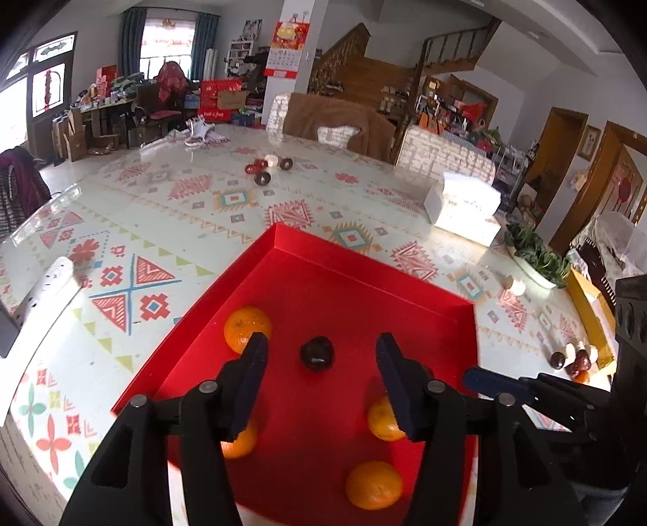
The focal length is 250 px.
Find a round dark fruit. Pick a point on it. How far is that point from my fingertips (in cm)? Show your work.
Where the fingertips would meet: at (322, 337), depth ≈ 13.1 cm
Round dark fruit: at (316, 354), depth ≈ 17.4 cm
Ahead = object depth - fingertip depth = 17.4 - 13.1 = 4.3 cm
Right of the fingertips ≈ -0.4 cm
Down from the fingertips ≈ 2.4 cm
Straight-line distance = √(ahead² + right² + down²) = √(4.3² + (-0.4)² + 2.4²) = 4.9 cm
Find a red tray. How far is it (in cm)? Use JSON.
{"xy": [258, 263], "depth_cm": 25.4}
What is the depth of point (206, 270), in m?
0.239
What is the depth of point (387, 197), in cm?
45.9
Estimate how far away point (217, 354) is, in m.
0.175
